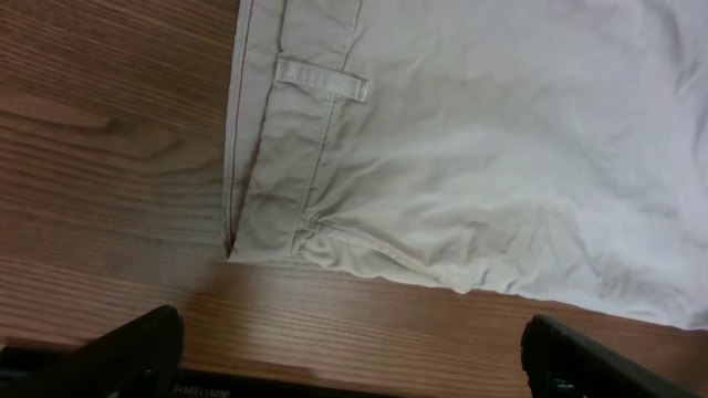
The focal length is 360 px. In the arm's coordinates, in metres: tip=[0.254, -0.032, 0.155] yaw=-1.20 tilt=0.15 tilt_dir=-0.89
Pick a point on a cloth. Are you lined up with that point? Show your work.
Cloth: at (468, 142)
Going straight down, the gripper lands at: (322, 158)
Gap right in the picture ~ 0.099 m
Gap up in the picture ~ 0.007 m
Picture right, in the arm's axes = (cos(yaw), sin(yaw)) = (cos(-1.20), sin(-1.20)) = (0.362, -0.932)
Picture up, in the arm's axes = (-sin(yaw), cos(yaw)) = (0.932, 0.362)
Move = gap right * picture right + gap up * picture up = 0.099 * (0.362, -0.932) + 0.007 * (0.932, 0.362) = (0.042, -0.090) m
Target = tip + move = (0.254, -0.032) + (0.042, -0.090) = (0.296, -0.122) m
Length of the move = sqrt(0.042**2 + (-0.090)**2) = 0.099 m
Lined up (within 0.02 m)? 0.099 >= 0.02, so no
